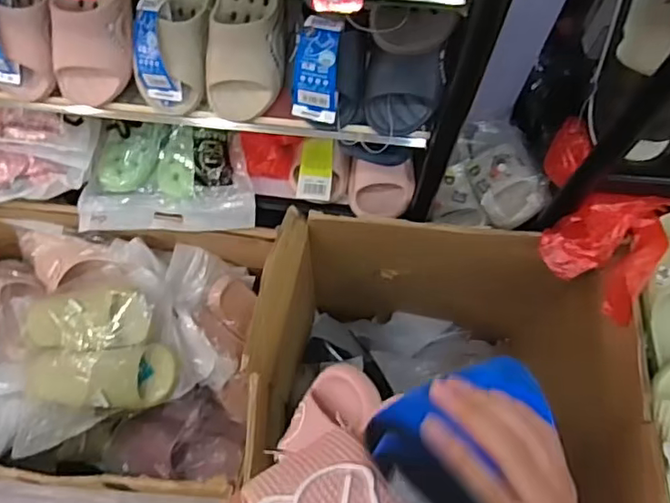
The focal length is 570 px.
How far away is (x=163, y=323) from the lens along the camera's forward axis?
3.315 ft

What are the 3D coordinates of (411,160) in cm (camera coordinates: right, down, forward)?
(12.4, -15.0, 92.4)

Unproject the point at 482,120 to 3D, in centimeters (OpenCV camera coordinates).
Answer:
(27.6, -24.8, 106.4)

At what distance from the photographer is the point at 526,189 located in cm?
93.8

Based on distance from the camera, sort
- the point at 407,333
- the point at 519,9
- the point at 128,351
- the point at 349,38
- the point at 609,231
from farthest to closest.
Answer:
the point at 407,333
the point at 128,351
the point at 519,9
the point at 609,231
the point at 349,38

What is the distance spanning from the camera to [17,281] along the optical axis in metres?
1.122

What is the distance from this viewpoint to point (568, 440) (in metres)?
1.058

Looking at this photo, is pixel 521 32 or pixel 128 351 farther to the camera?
pixel 128 351

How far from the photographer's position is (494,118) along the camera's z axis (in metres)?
1.052

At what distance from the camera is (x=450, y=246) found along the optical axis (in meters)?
1.062

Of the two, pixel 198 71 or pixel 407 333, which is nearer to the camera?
pixel 198 71

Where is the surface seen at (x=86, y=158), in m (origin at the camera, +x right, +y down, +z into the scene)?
(-0.418, -0.158, 0.931)

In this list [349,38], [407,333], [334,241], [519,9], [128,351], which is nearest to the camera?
[349,38]

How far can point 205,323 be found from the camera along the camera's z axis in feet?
3.568

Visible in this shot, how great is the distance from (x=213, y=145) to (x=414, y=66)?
0.414 metres

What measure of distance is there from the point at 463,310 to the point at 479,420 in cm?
82.7

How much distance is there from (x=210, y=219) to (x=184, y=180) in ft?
0.273

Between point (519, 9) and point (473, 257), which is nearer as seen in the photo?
point (519, 9)

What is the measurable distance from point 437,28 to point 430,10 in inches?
0.95

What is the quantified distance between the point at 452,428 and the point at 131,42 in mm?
650

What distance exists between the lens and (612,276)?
2.669 feet

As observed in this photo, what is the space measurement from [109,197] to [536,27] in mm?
757

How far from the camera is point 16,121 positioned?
0.862m
